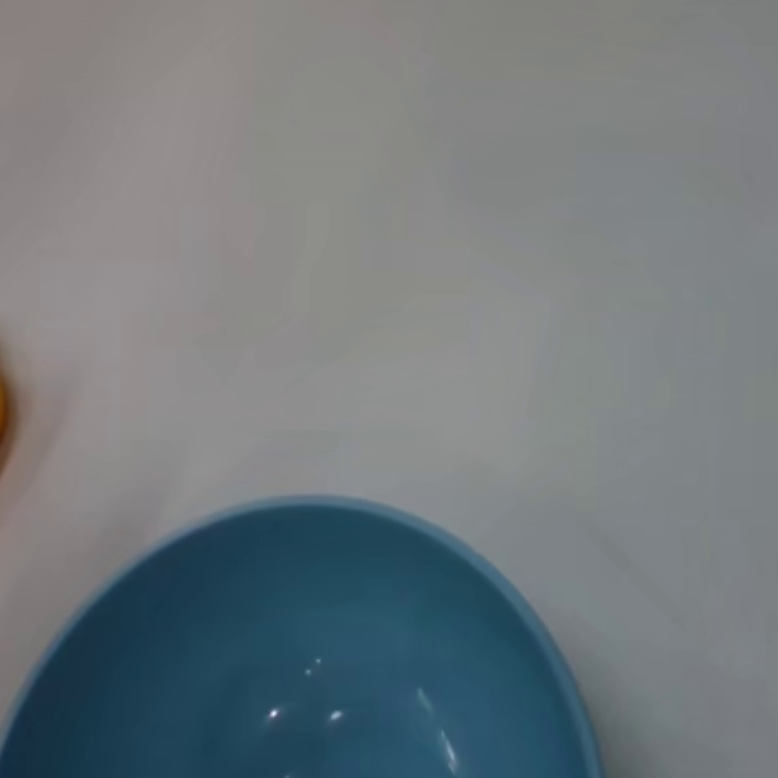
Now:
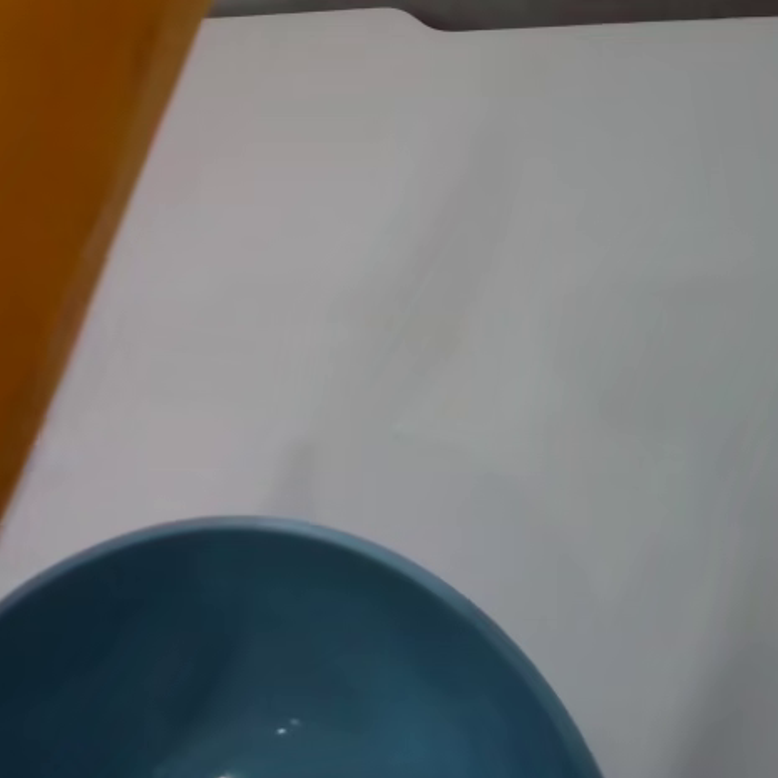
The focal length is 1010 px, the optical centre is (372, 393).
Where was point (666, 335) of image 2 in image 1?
[469, 146]
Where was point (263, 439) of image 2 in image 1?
[94, 268]
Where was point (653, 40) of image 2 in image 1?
out of view
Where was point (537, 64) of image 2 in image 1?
out of view
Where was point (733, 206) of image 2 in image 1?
[533, 18]
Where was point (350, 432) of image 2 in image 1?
[177, 256]
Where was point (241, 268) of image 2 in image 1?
[67, 102]
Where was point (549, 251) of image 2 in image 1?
[364, 71]
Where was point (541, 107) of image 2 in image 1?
out of view
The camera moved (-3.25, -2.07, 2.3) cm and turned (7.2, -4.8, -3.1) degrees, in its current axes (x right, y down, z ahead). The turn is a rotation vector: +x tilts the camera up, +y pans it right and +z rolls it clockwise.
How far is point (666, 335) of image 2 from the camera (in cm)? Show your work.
In image 1: (469, 146)
Lens distortion: small
With the camera's turn undone = (469, 146) rotated by (-7.2, 4.8, 3.1) degrees = (562, 283)
Disparity in x = 562 - 666 = -104 px
Pixels from centre = 562 - 372 = 190 px
Depth = (focal length * move right - pixels from centre * move ahead) / disparity = (1010 * (-3.25) - 190 * 2.3) / (-104) = (-3282.5 - 437) / (-104) = -3719.5 / (-104) = 35.8 cm
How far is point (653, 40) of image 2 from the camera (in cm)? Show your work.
In image 1: out of view, so can't triangulate
Depth by eye ≈ 45.7 cm
